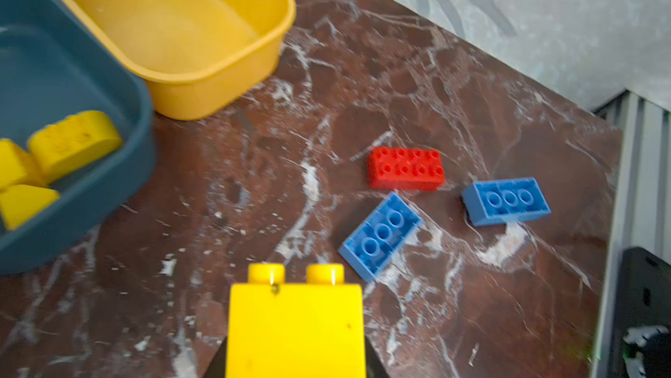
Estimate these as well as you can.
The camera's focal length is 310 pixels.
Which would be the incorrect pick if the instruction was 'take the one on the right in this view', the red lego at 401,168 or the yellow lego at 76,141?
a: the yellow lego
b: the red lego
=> a
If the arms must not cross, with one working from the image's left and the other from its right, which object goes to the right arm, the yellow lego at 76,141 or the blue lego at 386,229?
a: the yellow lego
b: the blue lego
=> b
